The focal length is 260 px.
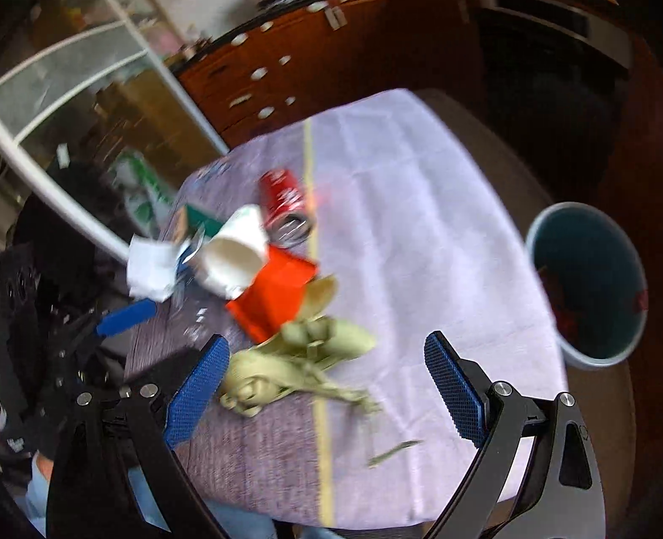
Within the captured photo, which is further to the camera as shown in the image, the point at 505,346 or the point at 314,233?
the point at 314,233

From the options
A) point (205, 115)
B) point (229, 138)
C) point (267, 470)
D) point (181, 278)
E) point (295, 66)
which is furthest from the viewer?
point (229, 138)

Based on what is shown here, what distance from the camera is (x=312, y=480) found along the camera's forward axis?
6.70 inches

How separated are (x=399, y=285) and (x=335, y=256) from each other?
0.08 meters

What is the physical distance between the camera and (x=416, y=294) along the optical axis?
22.7 centimetres

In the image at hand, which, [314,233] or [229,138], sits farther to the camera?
[229,138]

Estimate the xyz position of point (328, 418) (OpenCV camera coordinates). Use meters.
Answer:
(-0.002, 0.128, 0.197)

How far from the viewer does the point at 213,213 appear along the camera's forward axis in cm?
41.4

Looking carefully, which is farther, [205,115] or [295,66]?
[205,115]

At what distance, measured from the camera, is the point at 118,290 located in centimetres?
115.4

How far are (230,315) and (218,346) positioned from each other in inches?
7.93

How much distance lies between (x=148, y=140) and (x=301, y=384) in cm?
115.0

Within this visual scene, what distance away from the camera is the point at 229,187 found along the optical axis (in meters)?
0.44

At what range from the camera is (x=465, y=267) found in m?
0.22

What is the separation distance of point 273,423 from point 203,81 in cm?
143.5

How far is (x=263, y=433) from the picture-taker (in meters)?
0.21

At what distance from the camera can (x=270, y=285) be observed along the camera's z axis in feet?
0.80

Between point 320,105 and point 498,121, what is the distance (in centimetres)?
89.1

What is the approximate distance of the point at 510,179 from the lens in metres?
0.74

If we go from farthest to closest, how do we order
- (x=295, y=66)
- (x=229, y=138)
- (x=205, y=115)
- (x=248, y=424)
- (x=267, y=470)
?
1. (x=229, y=138)
2. (x=205, y=115)
3. (x=295, y=66)
4. (x=248, y=424)
5. (x=267, y=470)

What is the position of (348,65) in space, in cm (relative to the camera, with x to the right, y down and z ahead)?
(9.2, -101.7, 100.2)

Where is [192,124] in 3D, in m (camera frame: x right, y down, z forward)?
(-0.721, -0.757, 1.056)

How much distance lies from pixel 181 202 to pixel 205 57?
970mm
